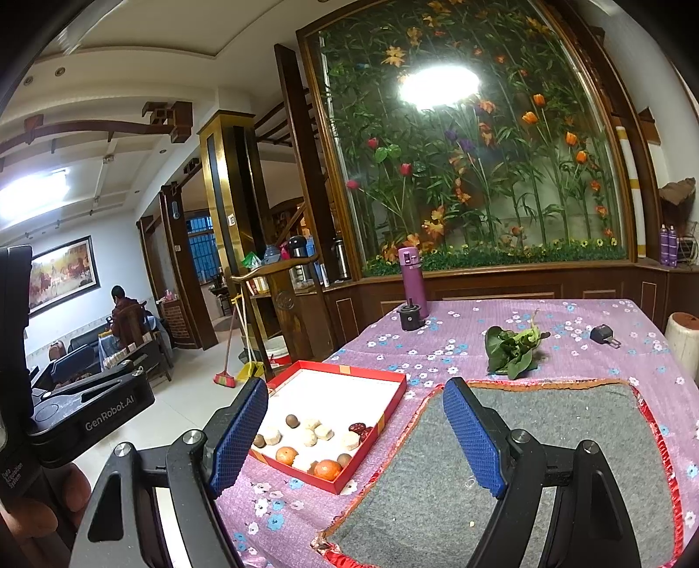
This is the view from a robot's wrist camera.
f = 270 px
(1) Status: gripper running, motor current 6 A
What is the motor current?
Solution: 6 A
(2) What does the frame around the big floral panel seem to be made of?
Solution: Brown wood
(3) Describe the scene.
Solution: A two-fingered gripper with blue pads is held over a table with a floral cloth, where a shallow box of fruit and other small items sits near a mat and some green leaves. Behind the table is a large framed panel decorated with plants and flowers. To the left, a person sits in the background of a room with a tiled floor.
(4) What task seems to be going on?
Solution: A hand-held gripper seems to be getting ready to pick up or sort items on a table.
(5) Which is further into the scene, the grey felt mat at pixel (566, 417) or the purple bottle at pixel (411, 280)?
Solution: The purple bottle
